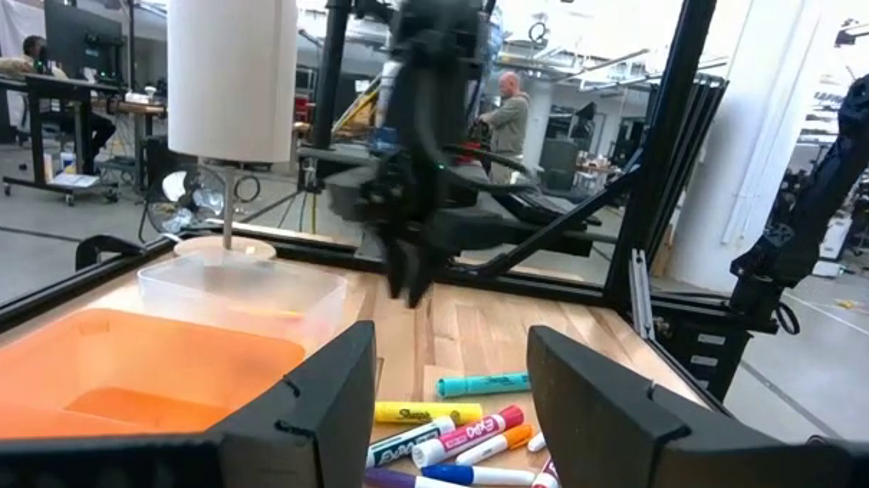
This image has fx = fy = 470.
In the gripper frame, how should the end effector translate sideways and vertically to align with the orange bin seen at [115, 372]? left: 10.3 inches, then down: 6.4 inches
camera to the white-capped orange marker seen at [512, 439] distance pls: 14.4 inches
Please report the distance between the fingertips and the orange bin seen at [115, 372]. 15.3 inches
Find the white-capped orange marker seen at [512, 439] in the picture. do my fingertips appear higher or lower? higher
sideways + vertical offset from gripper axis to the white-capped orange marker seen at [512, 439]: right: 2.6 inches, then down: 7.9 inches
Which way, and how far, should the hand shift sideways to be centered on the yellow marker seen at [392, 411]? left: 1.1 inches
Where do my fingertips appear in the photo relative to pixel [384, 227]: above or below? below
